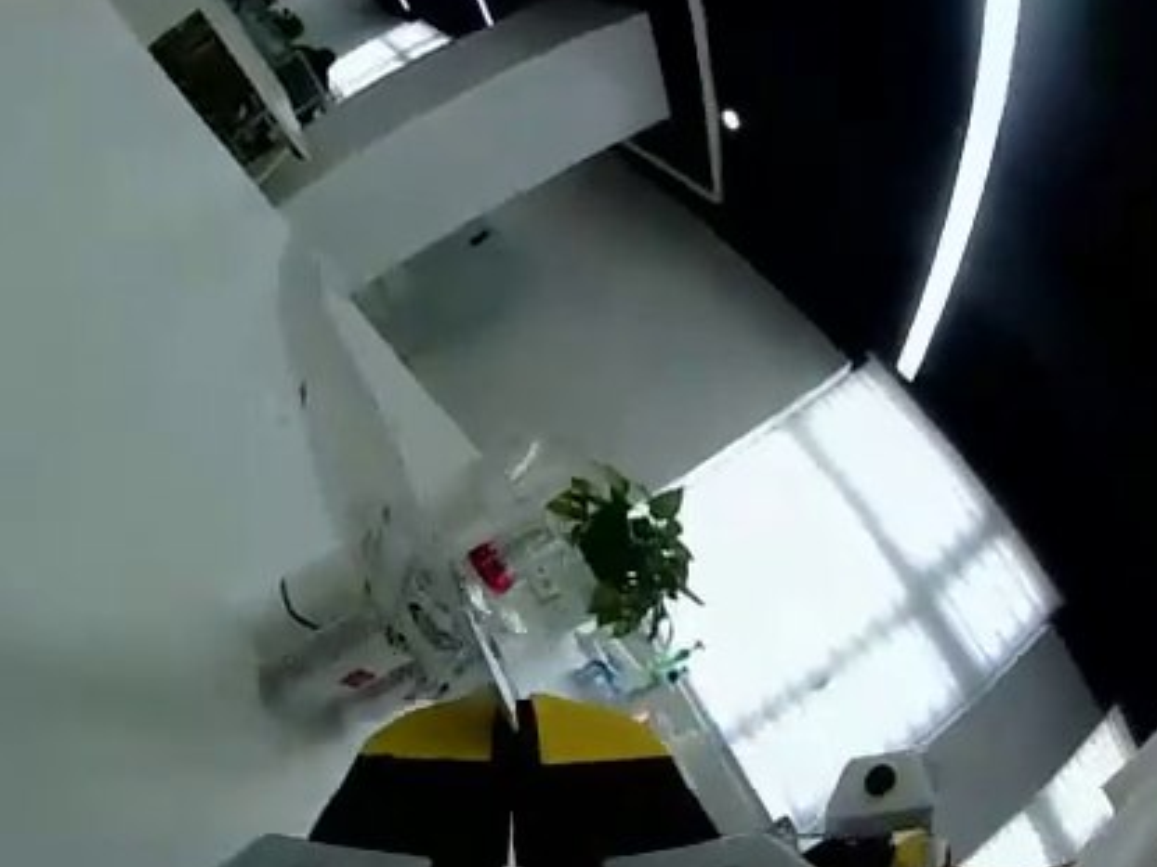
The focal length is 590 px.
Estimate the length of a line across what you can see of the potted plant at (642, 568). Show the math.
Real size ≈ 33.8 cm
Edge pixels: (607, 480), (664, 622)
Apparent size = √((664 - 607)² + (622 - 480)²) = 153 px
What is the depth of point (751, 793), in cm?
195.4
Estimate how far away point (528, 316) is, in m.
3.321
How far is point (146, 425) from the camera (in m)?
0.286
